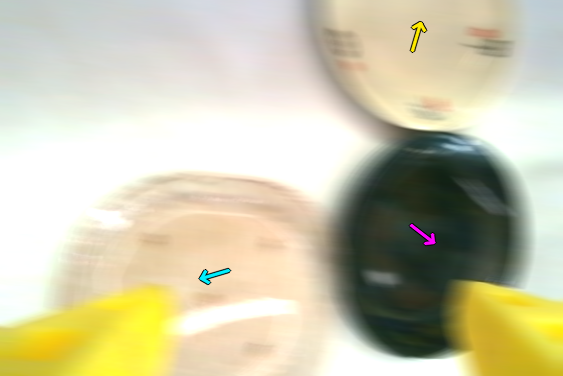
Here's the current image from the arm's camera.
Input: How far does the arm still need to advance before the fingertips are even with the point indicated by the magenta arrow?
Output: 13.9 centimetres.
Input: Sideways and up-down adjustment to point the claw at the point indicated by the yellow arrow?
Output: 7.4 centimetres right, 4.6 centimetres up.
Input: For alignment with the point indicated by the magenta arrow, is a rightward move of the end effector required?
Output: Yep.
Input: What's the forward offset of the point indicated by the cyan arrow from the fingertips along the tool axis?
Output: 8.9 centimetres.
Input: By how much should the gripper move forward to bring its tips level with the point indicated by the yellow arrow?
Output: 20.2 centimetres.
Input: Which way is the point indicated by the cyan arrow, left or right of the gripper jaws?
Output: Left.
